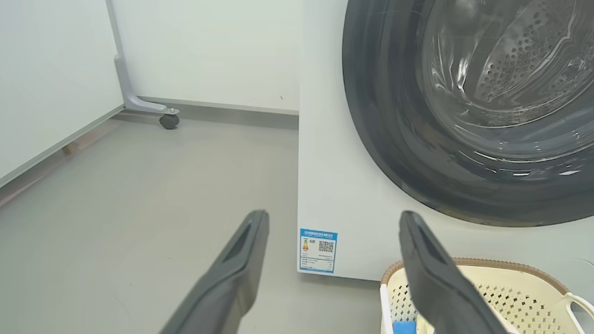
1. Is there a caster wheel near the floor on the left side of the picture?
Yes, a dark one.
2. So how far away from us is the spot at pixel (527,79) in this picture?
About 415 mm.
3. Tell me if the white washing machine near (334,157) is beyond 800 mm from the camera. Write 1 for yes and 0 for no.
0
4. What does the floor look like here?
It is a plain, smooth grey floor.
5. Say the depth of the spot at pixel (245,170).
About 978 mm.
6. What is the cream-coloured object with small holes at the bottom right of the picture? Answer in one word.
Basket
